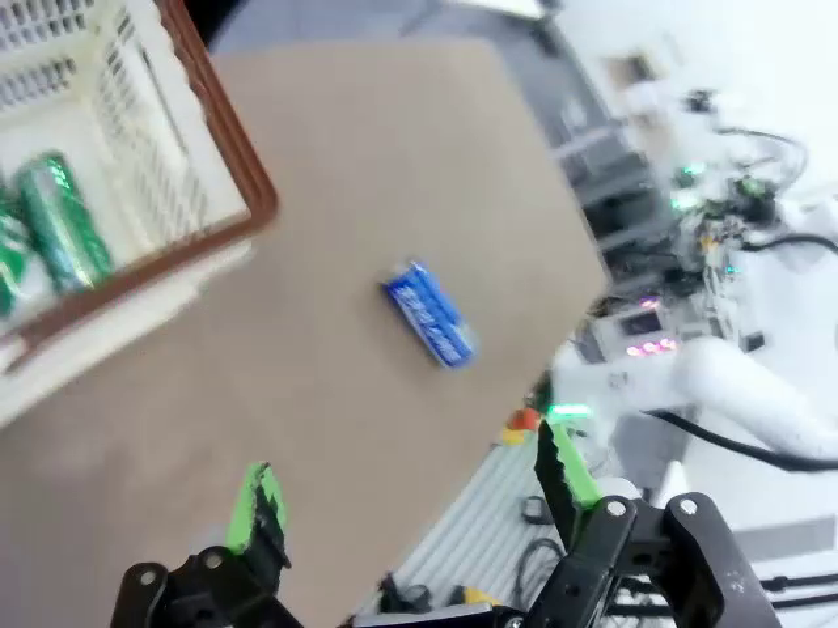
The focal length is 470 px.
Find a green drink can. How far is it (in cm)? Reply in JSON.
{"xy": [60, 216], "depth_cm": 27.6}
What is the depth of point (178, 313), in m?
0.371
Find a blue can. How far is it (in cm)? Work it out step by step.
Pixel: (430, 314)
Edge pixels: (401, 273), (465, 363)
Size in the image = √((465 - 401)² + (363 - 273)²) = 110 px
Actual size ≈ 13.4 cm
Depth = focal length · actual size / size in the image = 470 · 13.4 / 110 = 57.3 cm
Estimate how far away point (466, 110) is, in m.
0.751
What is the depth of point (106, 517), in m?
0.289
